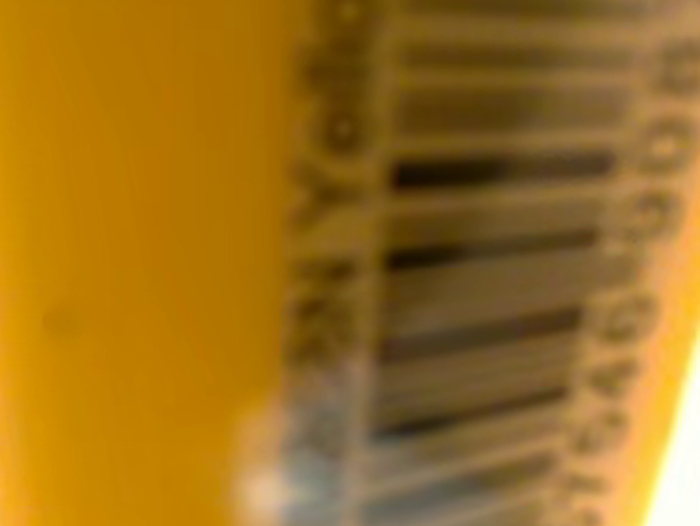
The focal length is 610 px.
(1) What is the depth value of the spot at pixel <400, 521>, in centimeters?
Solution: 5.8 centimeters
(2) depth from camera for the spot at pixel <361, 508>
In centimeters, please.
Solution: 5.7 centimeters
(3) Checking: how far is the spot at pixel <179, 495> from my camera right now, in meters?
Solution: 0.051 meters
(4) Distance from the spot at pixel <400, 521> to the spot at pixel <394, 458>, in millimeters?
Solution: 7 millimeters
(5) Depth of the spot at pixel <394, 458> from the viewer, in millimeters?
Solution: 56 millimeters
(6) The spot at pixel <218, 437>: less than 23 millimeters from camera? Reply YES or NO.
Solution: NO
